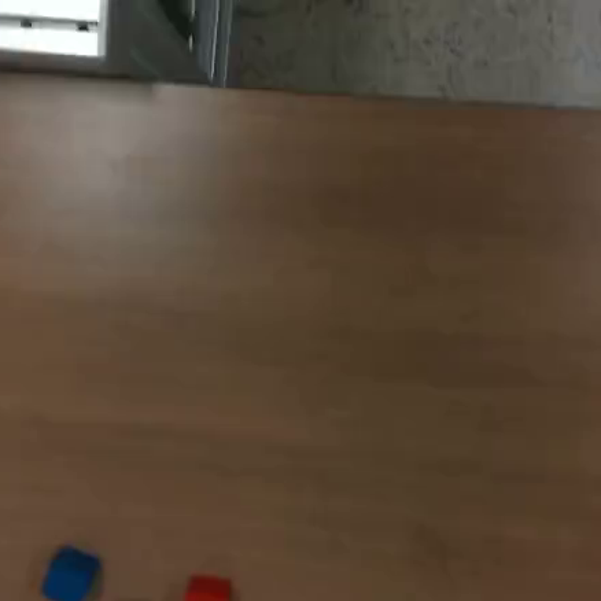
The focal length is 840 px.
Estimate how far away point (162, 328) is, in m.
0.510
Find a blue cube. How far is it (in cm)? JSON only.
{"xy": [73, 570], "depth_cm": 51.8}
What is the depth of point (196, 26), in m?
1.000
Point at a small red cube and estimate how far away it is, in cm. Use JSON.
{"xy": [207, 597], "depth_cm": 50.9}
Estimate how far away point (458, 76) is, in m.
1.111
